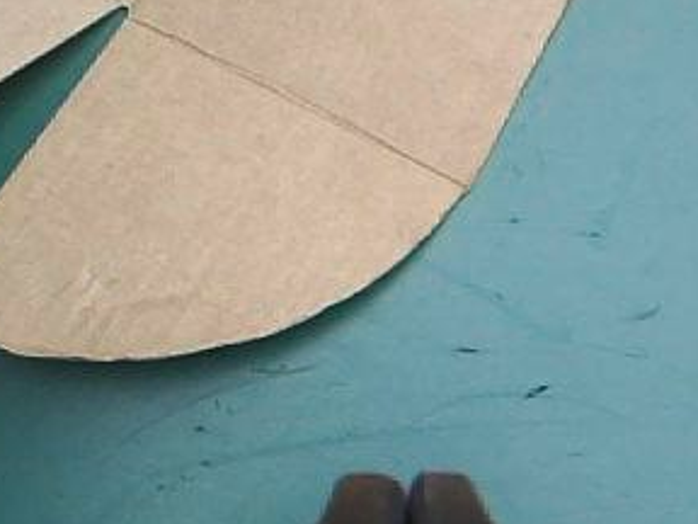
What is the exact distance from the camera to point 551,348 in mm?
177

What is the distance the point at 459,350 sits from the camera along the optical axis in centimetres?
17.8

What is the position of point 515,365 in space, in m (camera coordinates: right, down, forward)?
(0.025, 0.015, 0.177)

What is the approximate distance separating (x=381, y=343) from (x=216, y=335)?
0.97 inches

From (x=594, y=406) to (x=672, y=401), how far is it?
0.011 meters

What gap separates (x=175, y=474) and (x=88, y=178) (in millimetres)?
49

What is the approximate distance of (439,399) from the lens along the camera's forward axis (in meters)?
0.176

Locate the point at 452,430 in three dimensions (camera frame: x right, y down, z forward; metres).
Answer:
(0.015, 0.025, 0.174)

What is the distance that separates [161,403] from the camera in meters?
0.178

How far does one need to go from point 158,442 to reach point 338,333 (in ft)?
0.100

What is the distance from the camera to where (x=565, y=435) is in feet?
0.568

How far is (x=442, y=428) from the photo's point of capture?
174 mm

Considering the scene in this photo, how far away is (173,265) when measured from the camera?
7.25 inches

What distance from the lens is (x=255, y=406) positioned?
17.7 cm

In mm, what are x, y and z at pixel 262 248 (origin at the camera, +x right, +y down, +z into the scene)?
(-13, -2, 185)

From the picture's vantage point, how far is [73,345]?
18.0 cm
